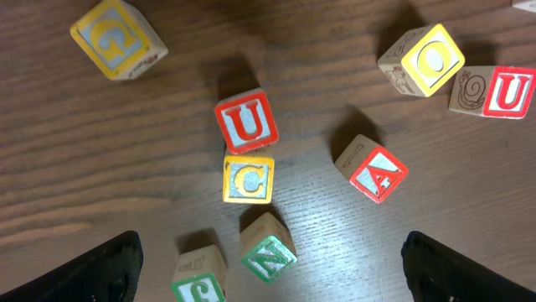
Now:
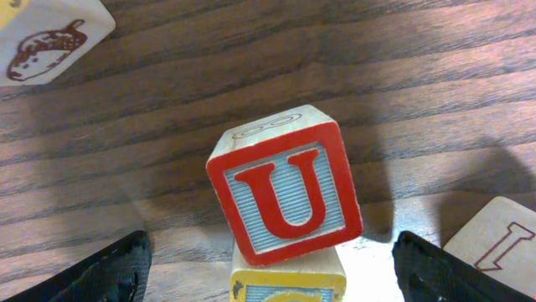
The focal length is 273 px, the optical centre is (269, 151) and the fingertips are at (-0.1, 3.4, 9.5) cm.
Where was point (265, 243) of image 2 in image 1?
[238, 142]
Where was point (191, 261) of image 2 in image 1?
[202, 172]
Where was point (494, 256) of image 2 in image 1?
[349, 159]
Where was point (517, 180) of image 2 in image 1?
[367, 127]
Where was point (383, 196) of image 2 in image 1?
[301, 136]
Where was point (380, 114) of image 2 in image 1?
[296, 93]
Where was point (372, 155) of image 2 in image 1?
[293, 114]
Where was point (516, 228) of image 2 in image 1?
[359, 146]
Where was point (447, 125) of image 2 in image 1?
[329, 98]
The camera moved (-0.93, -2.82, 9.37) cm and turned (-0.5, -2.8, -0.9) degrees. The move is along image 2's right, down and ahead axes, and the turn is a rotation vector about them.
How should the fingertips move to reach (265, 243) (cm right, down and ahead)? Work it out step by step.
Same point in image 1: (238, 142)
Lens distortion: small
Corrected for the turn = (238, 142) rotated by (0.5, 2.8, 0.9) degrees = (252, 139)
Parallax in y = 139 − 243 = -104 px
Pixels from centre = 139 − 151 = -12 px
Depth = (focal length × move down − pixels from centre × move ahead) / parallax = (273 × (-2.82) − (-12) × 9.37) / (-104) = (-769.86 − (-112.44)) / (-104) = -657.42 / (-104) = 6.3 cm
Right of the camera = (x − centre x) × depth / focal length = (265 − 269) × 6.3 / 273 = -0.1 cm
Down from the camera = (y − centre y) × depth / focal length = (243 − 151) × 6.3 / 273 = 2.1 cm
From the fingertips = (right, down, depth) − fingertips = (-0.1, 2.1, 6.3) − (-0.1, 3.4, 9.5) = (0.0, -1.3, -3.2) cm
Is that point where the fingertips would close? no
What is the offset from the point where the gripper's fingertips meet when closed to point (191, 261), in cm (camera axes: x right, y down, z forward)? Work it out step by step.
Same point in image 1: (202, 172)
Lens distortion: small
Corrected for the turn = (202, 172) rotated by (0.5, 2.8, 0.9) degrees = (216, 168)
Parallax in y = 168 − 261 = -93 px
Pixels from centre = 168 − 151 = 17 px
Depth = (focal length × move down − pixels from centre × move ahead) / parallax = (273 × (-2.82) − 17 × 9.37) / (-93) = (-769.86 − 159.29) / (-93) = -929.15 / (-93) = 10.0 cm
Right of the camera = (x − centre x) × depth / focal length = (191 − 269) × 10.0 / 273 = -2.9 cm
Down from the camera = (y − centre y) × depth / focal length = (261 − 151) × 10.0 / 273 = 4.0 cm
From the fingertips = (right, down, depth) − fingertips = (-2.9, 4.0, 10.0) − (-0.1, 3.4, 9.5) = (-2.8, 0.6, 0.5) cm
Is that point where the fingertips would close? maybe
